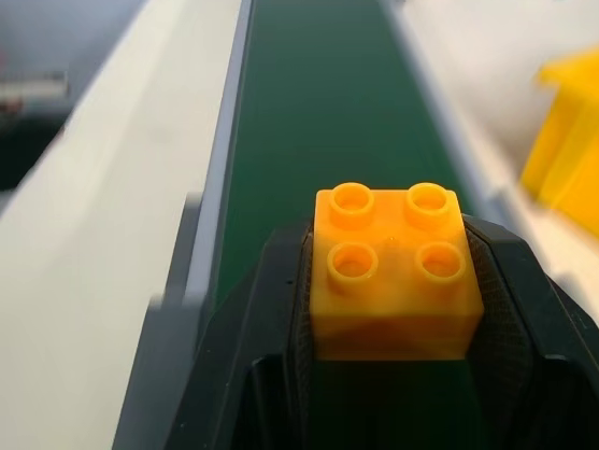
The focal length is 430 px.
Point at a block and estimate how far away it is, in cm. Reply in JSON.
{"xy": [395, 294], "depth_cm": 8.0}
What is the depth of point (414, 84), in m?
0.192
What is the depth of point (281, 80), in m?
0.185
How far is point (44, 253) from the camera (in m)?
0.202
